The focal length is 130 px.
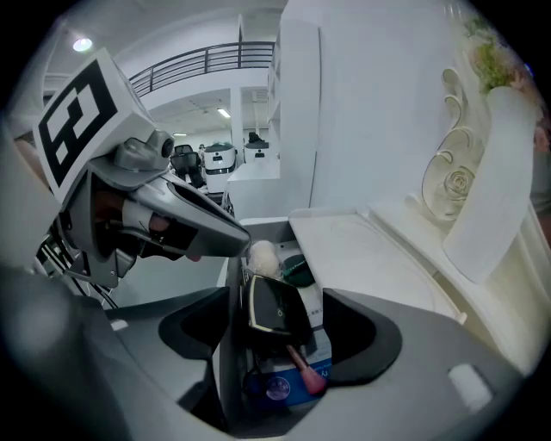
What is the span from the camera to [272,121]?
3.400 ft

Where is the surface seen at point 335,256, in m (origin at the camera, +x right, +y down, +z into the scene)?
(0.071, 0.038, 0.139)

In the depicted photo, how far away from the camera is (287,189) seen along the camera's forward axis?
2.704 feet

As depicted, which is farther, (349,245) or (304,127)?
(304,127)

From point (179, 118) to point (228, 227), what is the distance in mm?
4429

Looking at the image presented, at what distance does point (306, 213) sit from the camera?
0.21 meters

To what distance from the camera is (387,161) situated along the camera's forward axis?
295 millimetres

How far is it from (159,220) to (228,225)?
55 millimetres

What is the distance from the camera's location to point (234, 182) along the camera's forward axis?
0.77m

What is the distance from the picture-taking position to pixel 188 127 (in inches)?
104.95

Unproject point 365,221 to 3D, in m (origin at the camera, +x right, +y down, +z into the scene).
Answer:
(0.159, -0.003, 0.199)

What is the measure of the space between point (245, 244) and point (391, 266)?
0.17 metres

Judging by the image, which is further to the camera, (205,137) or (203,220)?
(205,137)

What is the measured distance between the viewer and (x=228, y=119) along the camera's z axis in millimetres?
2724

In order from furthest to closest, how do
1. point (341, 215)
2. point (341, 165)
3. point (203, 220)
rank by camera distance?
point (341, 165), point (341, 215), point (203, 220)

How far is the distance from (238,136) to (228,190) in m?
2.38

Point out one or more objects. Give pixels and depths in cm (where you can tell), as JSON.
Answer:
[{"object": "glossy black compact case", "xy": [275, 302]}, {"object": "blue box", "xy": [289, 388]}, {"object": "open grey drawer", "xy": [225, 357]}, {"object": "pink-tipped makeup brush", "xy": [306, 371]}, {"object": "white fluffy puff", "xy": [263, 257], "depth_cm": 17.7}]
